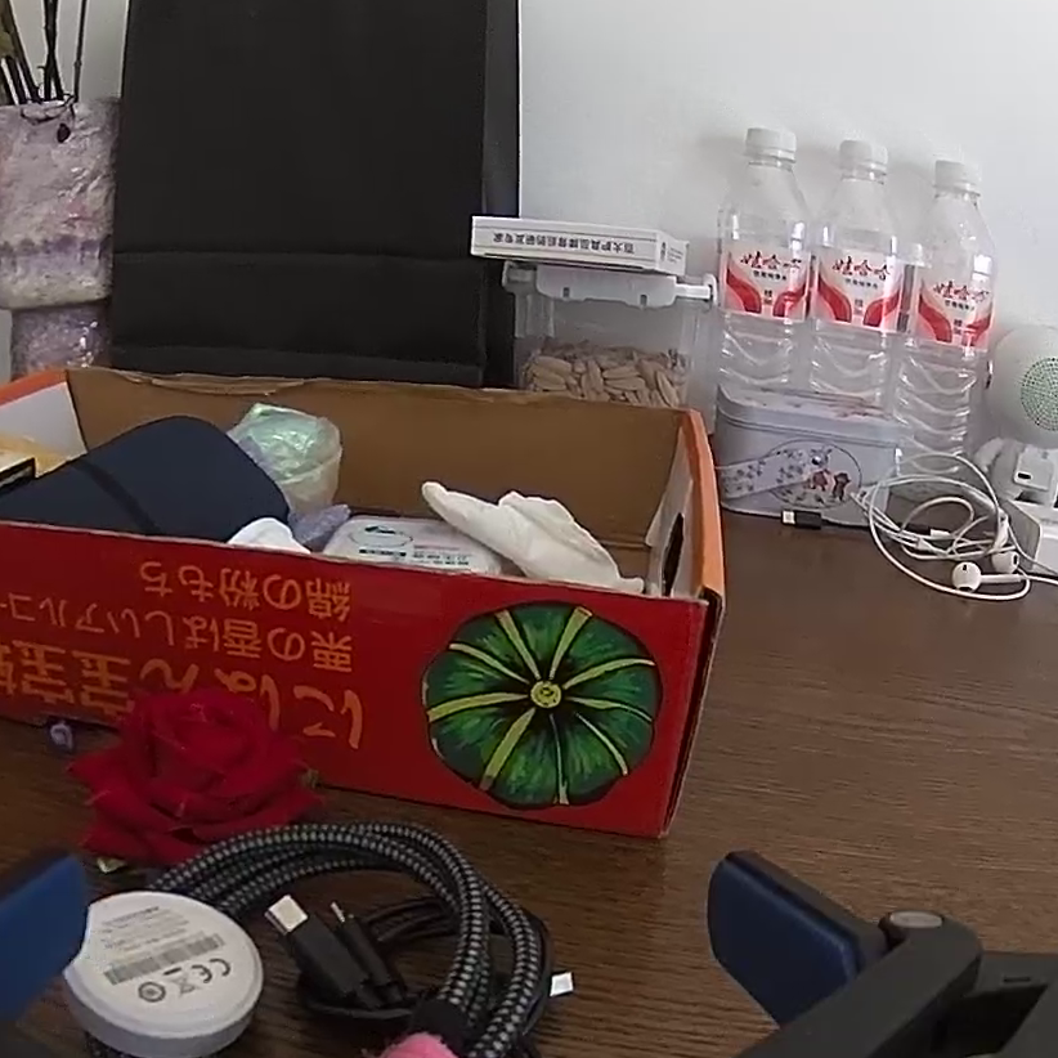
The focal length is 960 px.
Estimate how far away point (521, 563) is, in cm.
31.8
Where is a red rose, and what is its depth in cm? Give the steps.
Position in the image: (194, 769)
Edge pixels: (92, 803), (280, 735)
Size in the image = sqrt((280 - 92)**2 + (803 - 735)**2) = 200 px
Actual size ~ 4.9 cm
Distance from the camera = focal length * actual size / size in the image = 960 * 4.9 / 200 = 23.5 cm
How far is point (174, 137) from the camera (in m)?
0.547
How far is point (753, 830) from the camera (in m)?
0.253
